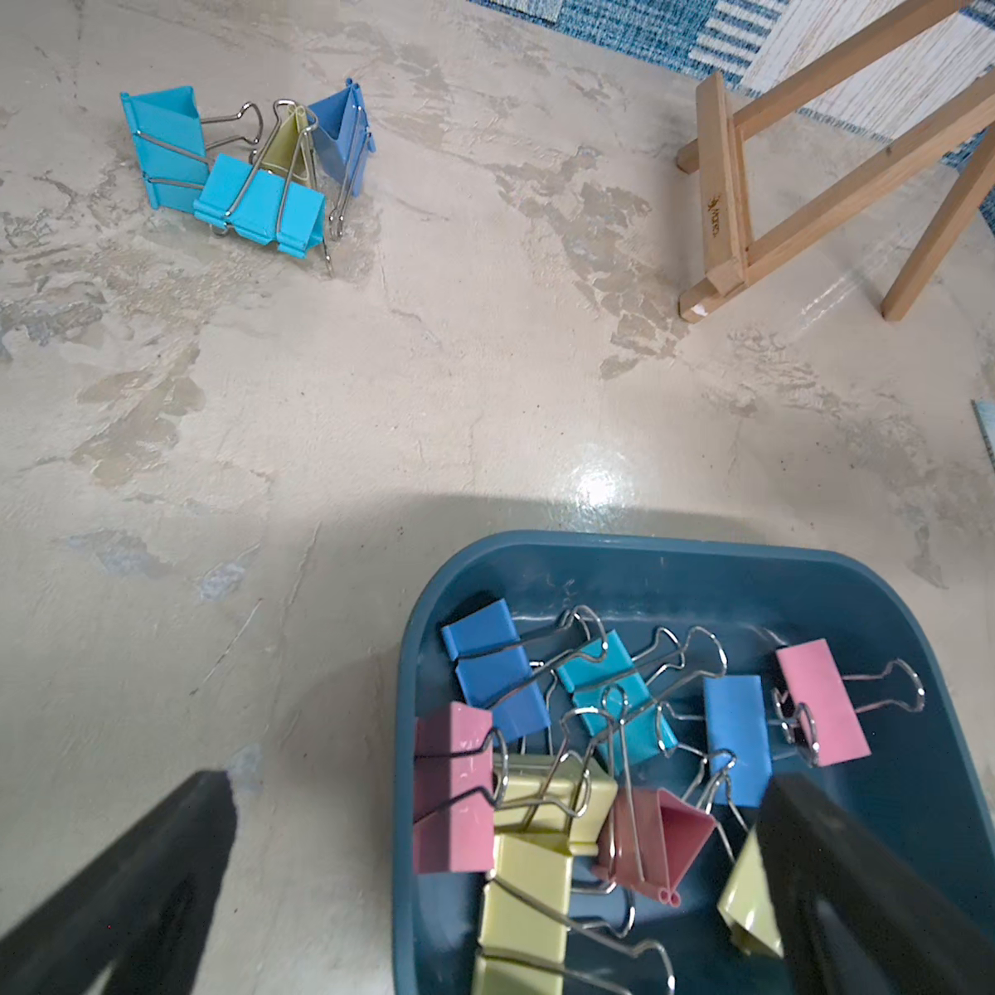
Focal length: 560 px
Prompt: Switching this landscape shot to portrait by rotating it 90 degrees to the right, is the blue binder clip at (343, 139) above or below the yellow clip at (747, 896)?
Response: Above

Prompt: Compared with the blue binder clip at (343, 139), does the yellow clip at (747, 896) have more room between it and the photo's top edge?
Response: Yes

Prompt: If the image is given a quarter turn counterclockwise, would the yellow clip at (747, 896) end up below or above the blue binder clip at (343, 139)?
Response: Above

